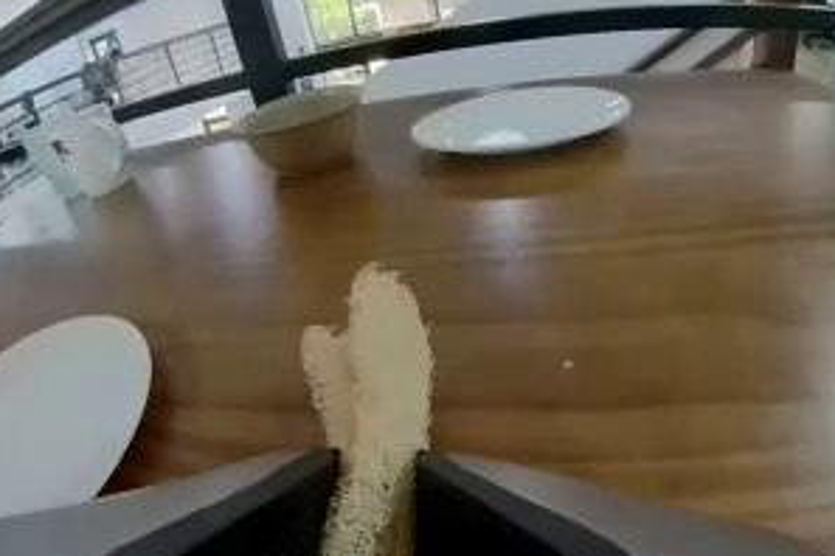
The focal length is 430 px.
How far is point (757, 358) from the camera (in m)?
0.122
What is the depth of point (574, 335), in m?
0.153
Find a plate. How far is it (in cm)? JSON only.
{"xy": [515, 122], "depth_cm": 33.2}
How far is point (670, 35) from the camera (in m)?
1.597
